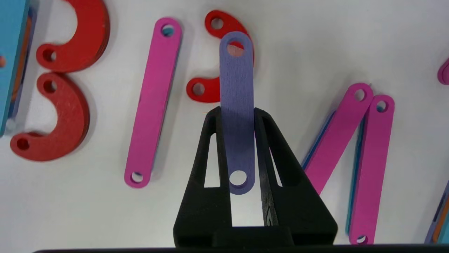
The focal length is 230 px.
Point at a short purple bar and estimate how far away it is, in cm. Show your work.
Pixel: (236, 105)
Endpoints: (221, 113), (253, 112)
Size in pixels = √((253 − 221)² + (113 − 112)²) = 32 px
Real size ≈ 1.8 cm
Depth = focal length × real size / size in pixels = 230 × 1.8 / 32 = 12.9 cm
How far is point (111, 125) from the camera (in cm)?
17.9
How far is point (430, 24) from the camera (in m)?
0.18
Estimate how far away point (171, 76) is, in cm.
16.6
